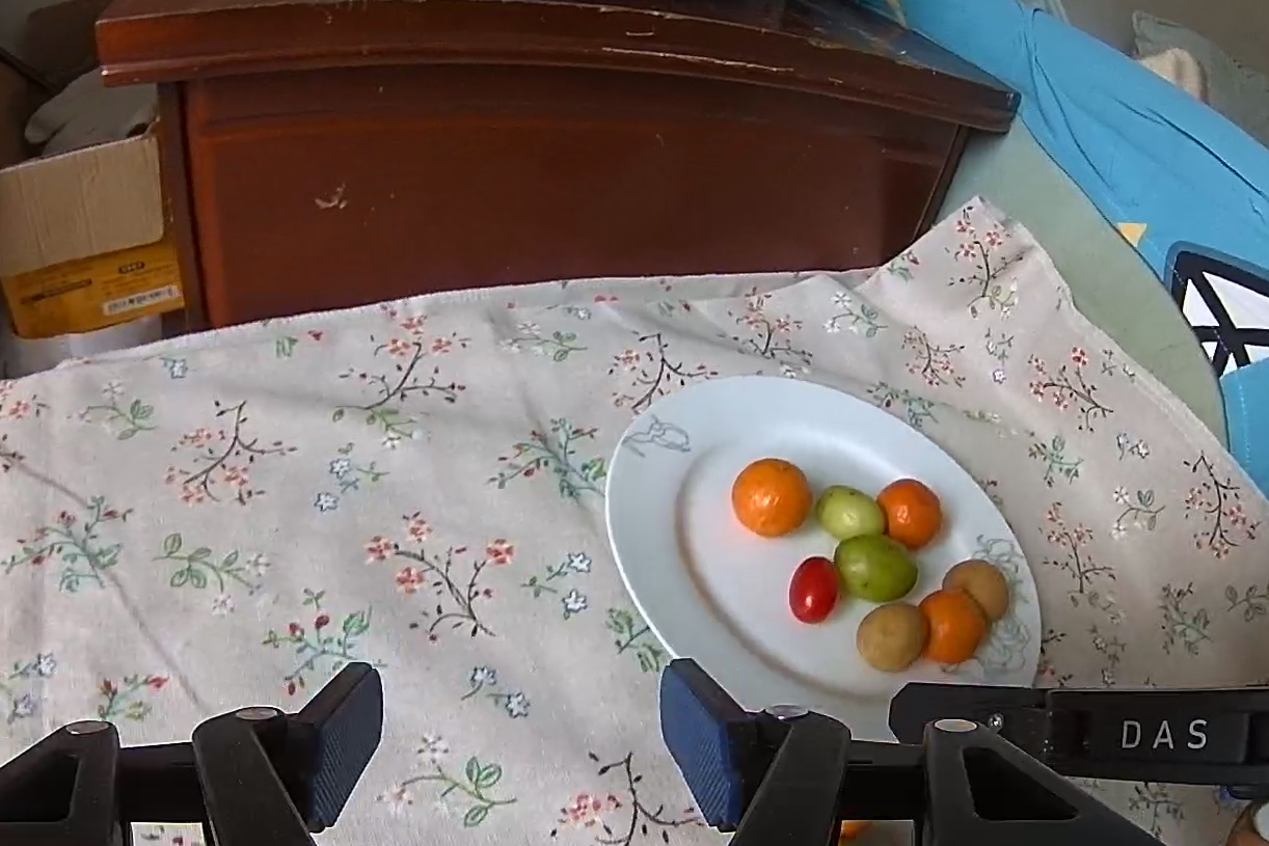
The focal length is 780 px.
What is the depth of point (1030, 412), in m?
0.400
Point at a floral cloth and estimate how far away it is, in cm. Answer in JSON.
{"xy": [168, 536], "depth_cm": 27.9}
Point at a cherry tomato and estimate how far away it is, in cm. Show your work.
Position in the image: (814, 588)
Opposite edges: (814, 556), (814, 623)
Apparent size = 623 - 556 = 67 px
Actual size: about 2.5 cm
Depth = focal length * actual size / apparent size = 780 * 2.5 / 67 = 29.1 cm
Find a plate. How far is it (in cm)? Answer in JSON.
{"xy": [710, 588], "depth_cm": 28.6}
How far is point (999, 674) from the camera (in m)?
0.266
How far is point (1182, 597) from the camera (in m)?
0.307
